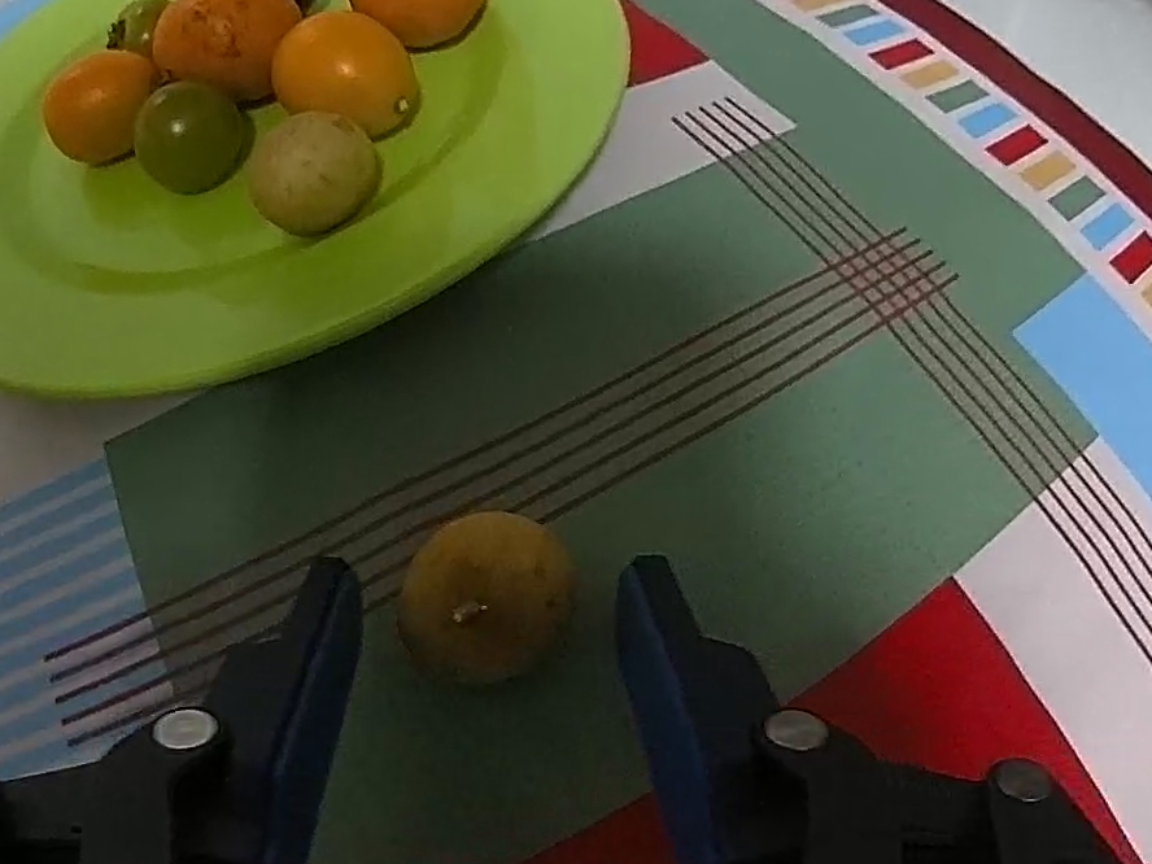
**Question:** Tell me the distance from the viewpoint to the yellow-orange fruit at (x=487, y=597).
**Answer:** Around 110 mm.

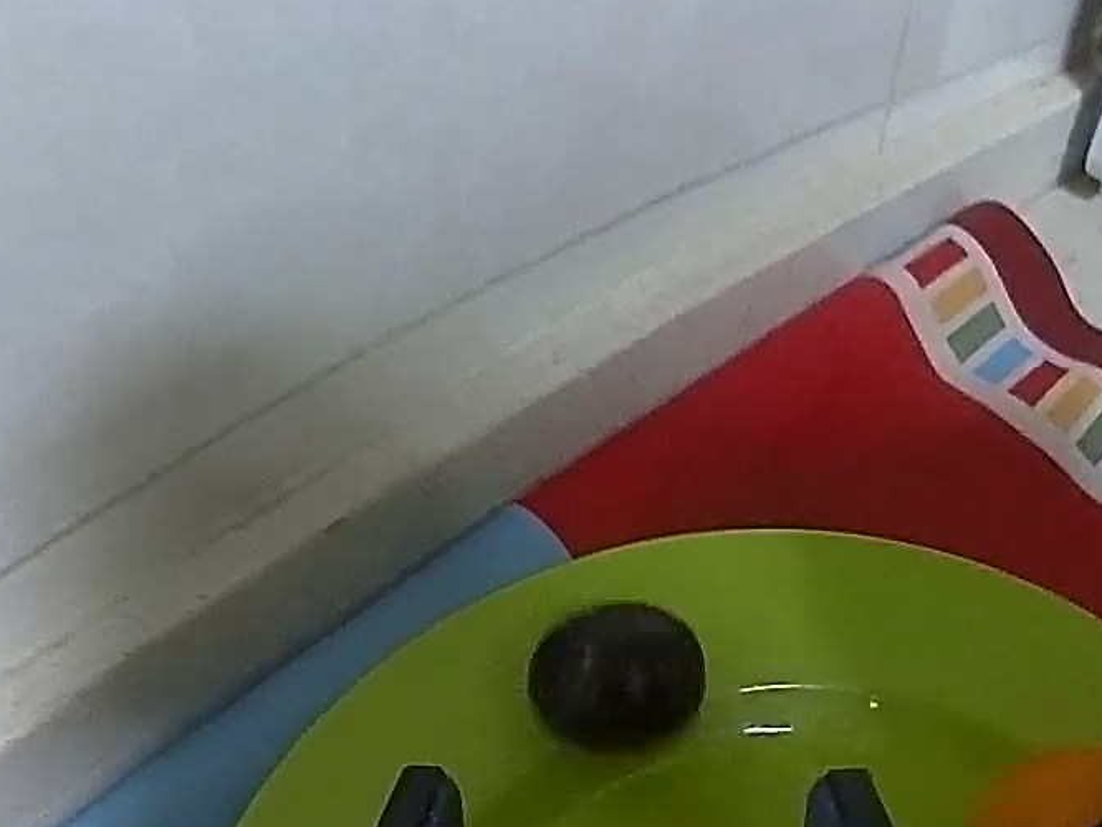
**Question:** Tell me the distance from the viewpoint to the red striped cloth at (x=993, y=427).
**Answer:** Around 264 mm.

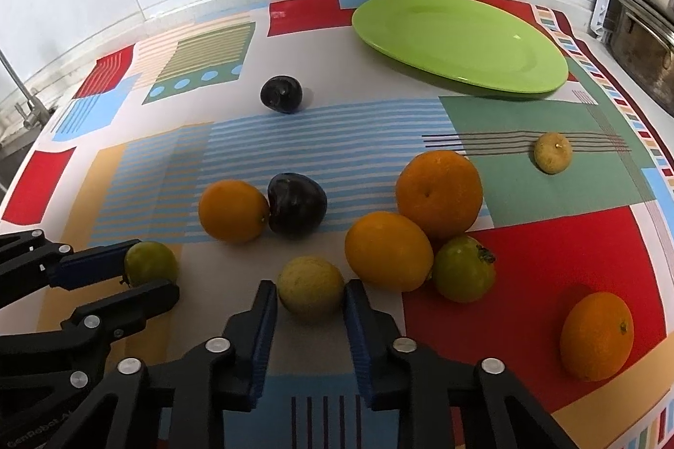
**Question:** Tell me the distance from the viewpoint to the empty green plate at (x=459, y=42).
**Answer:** Around 230 mm.

